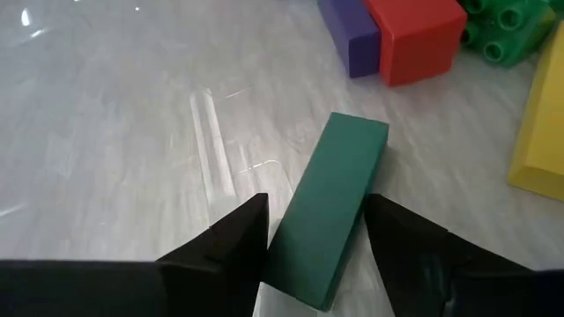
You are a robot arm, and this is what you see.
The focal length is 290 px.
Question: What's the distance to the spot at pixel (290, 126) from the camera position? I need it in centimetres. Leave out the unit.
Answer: 14

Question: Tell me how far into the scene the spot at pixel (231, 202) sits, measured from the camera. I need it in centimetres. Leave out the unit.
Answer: 12

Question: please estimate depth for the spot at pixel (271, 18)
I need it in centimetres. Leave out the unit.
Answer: 18

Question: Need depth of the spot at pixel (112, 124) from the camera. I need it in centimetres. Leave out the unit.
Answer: 17

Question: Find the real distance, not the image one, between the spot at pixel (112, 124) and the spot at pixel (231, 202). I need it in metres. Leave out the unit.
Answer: 0.10

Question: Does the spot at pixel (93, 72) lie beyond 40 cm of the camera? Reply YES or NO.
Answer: NO

